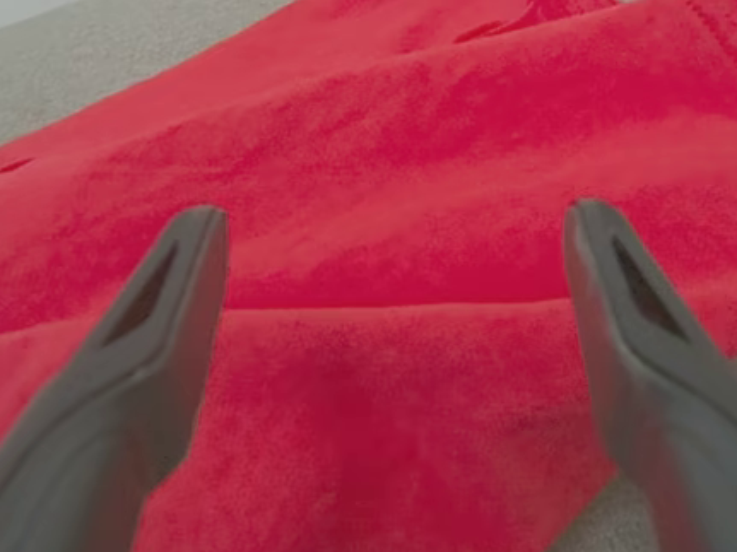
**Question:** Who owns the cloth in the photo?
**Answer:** Can't tell from the photo

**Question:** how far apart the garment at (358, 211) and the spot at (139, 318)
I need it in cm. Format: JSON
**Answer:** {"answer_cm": 10.6}

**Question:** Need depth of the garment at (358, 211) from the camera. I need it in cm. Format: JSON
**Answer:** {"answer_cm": 19.6}

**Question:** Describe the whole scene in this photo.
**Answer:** A soft, bright red piece of fabric lies loosely spread with gentle folds over a pale, grey-beige surface. Two grey gripper fingers reach in from the lower left and lower right, on either side of the view.

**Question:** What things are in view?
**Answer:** Red fabric, two grey gripper fingers, a pale surface

